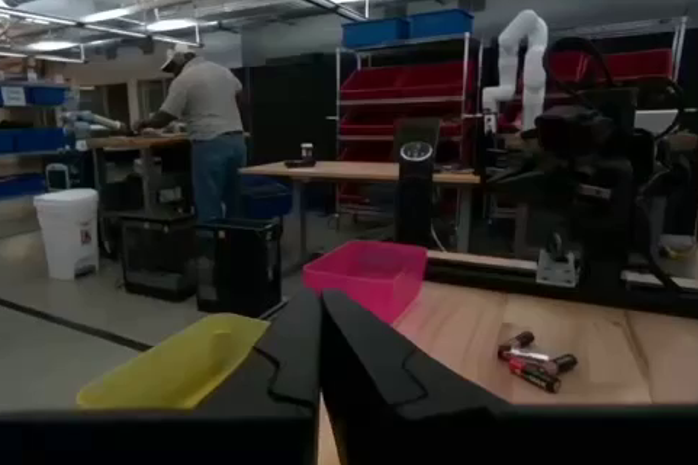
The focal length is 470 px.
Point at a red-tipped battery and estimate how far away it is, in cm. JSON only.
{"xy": [524, 368], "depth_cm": 47.5}
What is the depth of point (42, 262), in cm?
385.6
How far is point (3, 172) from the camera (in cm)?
494.5
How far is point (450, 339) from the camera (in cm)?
56.5
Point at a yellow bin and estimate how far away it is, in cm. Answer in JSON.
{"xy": [171, 375], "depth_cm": 42.6}
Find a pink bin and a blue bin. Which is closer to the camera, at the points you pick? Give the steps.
Pink bin: at (385, 282), depth ≈ 57.4 cm
Blue bin: at (443, 22), depth ≈ 366.3 cm
Comparison: 57.4 < 366.3
Closer to the camera: pink bin
